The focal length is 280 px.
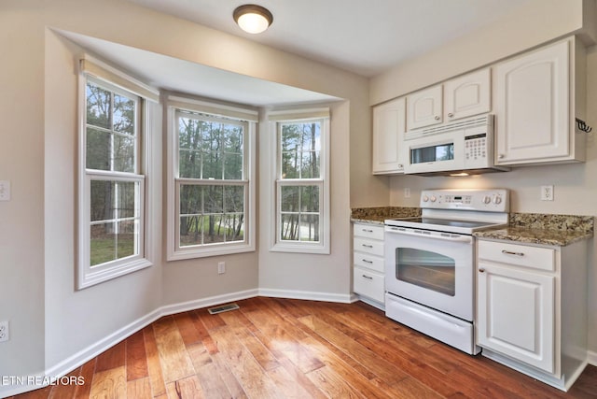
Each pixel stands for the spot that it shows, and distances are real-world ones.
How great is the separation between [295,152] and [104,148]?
177 cm

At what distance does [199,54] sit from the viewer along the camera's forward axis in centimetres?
212

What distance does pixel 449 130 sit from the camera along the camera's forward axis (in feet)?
7.80

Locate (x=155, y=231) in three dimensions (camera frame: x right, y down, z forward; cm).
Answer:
(-131, 29, 256)

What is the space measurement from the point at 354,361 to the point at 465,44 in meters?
2.59

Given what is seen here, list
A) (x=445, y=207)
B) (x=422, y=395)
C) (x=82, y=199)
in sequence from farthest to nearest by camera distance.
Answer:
(x=445, y=207) > (x=82, y=199) > (x=422, y=395)

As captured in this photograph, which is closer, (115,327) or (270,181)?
(115,327)

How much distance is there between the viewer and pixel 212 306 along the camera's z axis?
286 centimetres

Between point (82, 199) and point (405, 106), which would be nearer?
point (82, 199)

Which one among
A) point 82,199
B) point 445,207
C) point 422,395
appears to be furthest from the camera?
point 445,207

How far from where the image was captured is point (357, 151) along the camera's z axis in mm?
3033

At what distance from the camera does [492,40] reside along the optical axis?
2.12 metres

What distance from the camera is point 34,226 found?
1648 mm

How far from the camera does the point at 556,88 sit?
1.83m

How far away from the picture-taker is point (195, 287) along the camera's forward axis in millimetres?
2805

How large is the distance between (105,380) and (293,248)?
1.87m

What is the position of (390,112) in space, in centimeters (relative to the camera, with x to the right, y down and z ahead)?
(97, -92, 296)

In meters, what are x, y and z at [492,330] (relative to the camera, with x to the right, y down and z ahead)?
(1.30, 0.88, 1.89)

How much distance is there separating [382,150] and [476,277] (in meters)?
1.55

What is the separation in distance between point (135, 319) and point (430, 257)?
2.49 m

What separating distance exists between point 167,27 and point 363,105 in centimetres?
198

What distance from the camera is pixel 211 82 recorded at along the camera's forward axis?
2436mm

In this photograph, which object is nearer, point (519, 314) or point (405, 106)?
point (519, 314)
